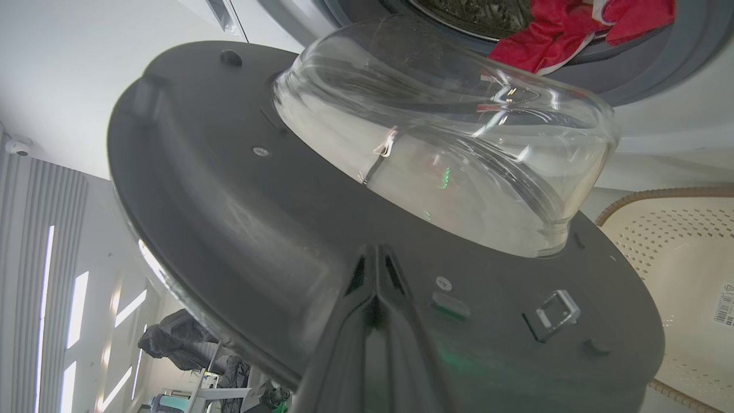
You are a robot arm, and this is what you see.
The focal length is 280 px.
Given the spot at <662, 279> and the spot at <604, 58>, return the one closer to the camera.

Depth-wise, of the spot at <662, 279> and the spot at <604, 58>, the nearer is the spot at <604, 58>.

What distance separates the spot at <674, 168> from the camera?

The depth at the spot at <674, 168> is 32.2 centimetres.

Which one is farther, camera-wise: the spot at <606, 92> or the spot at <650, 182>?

In this photo, of the spot at <606, 92> and the spot at <650, 182>, the more distant one is the spot at <650, 182>.

